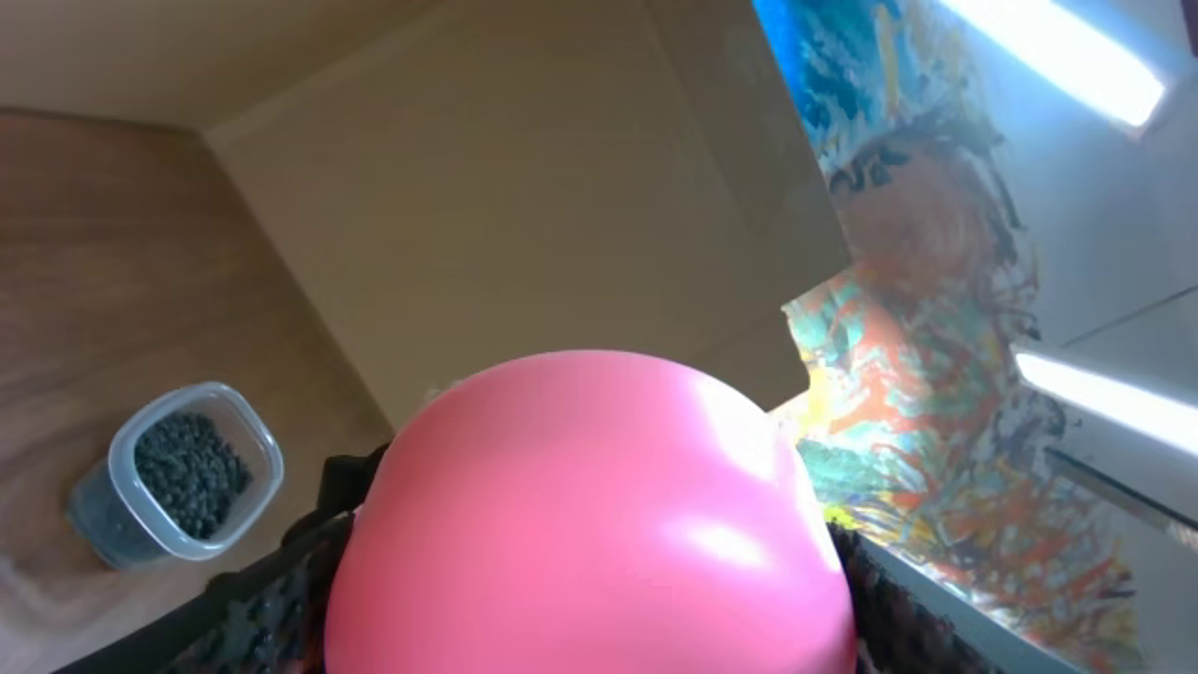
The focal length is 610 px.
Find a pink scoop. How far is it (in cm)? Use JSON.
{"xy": [592, 540], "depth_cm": 7.0}
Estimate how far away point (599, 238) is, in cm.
93.8
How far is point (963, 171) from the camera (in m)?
2.636
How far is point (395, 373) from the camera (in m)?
0.995
